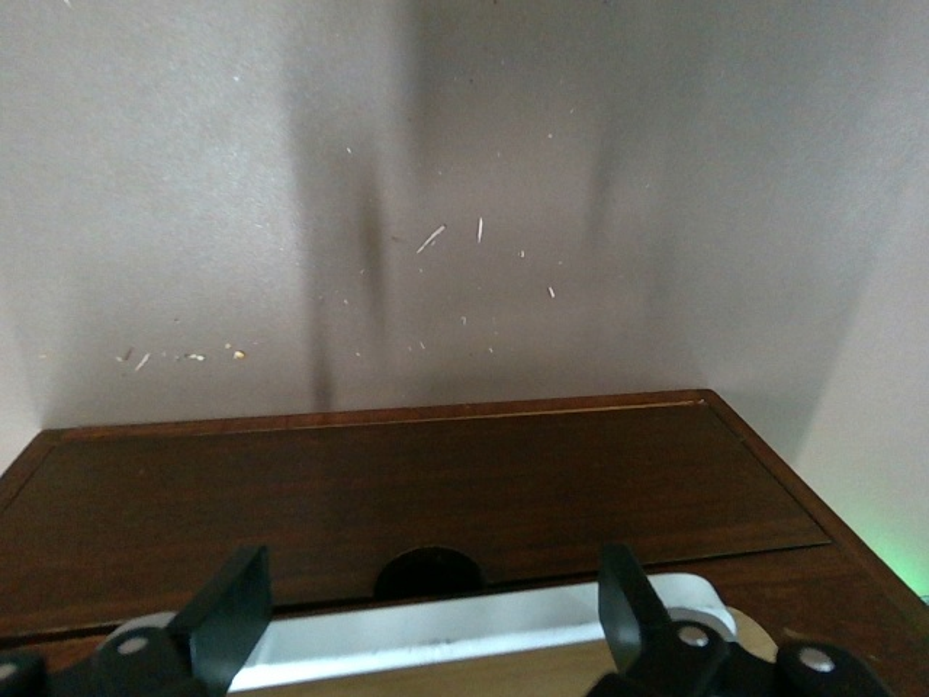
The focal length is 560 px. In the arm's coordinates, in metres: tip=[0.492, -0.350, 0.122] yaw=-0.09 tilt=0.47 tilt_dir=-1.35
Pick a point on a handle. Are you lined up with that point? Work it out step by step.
Handle: pixel (479, 632)
Going straight down, the gripper lands at: (433, 567)
Error right in the picture: about 0.010 m
Error up in the picture: about -0.001 m
Picture right, in the arm's axes = (cos(yaw), sin(yaw)) = (cos(-0.09), sin(-0.09)) = (0.996, -0.090)
Picture up, in the arm's axes = (-sin(yaw), cos(yaw)) = (0.090, 0.996)
Move = error right * picture right + error up * picture up = 0.010 * (0.996, -0.090) + (-0.001) * (0.090, 0.996) = (0.010, -0.002) m
New position = tip + move = (0.492, -0.350) + (0.010, -0.002) = (0.502, -0.352) m
Distance to move = sqrt(0.010^2 + (-0.002)^2) = 0.010 m
Lined up (within 0.02 m)? 0.010 < 0.02, so yes
